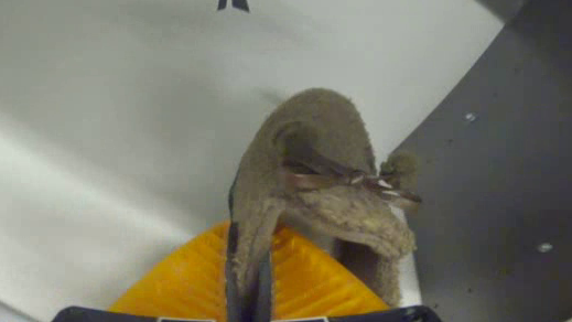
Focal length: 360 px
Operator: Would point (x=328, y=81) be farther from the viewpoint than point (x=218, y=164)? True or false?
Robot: True.
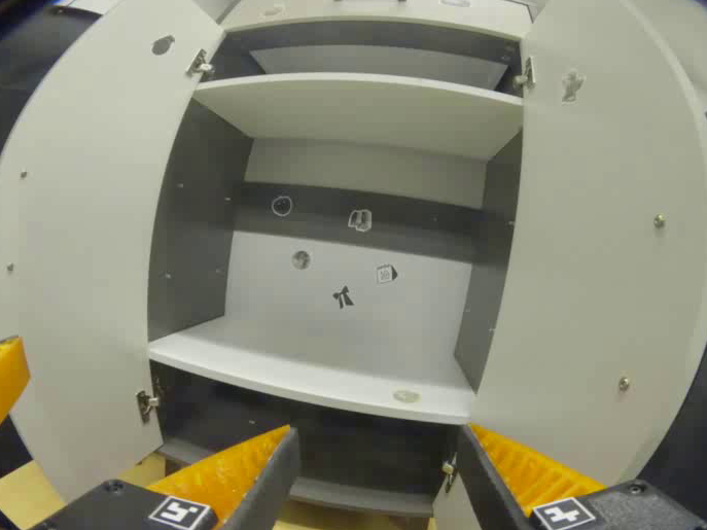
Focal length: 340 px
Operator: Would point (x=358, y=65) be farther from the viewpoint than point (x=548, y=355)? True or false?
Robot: True.
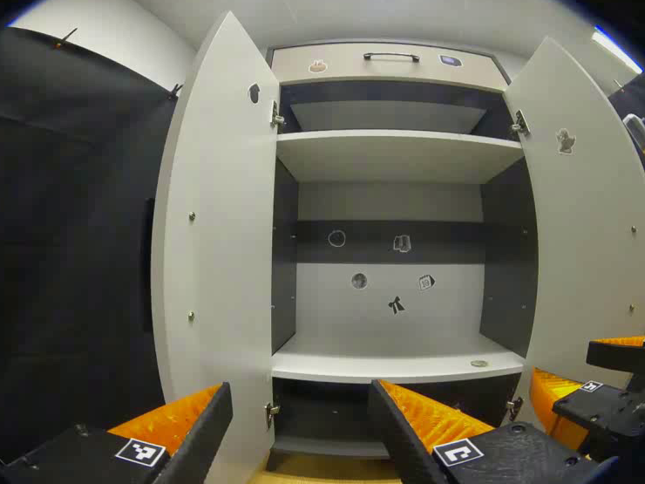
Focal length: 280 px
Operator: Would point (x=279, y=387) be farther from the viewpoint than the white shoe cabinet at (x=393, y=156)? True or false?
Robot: False.
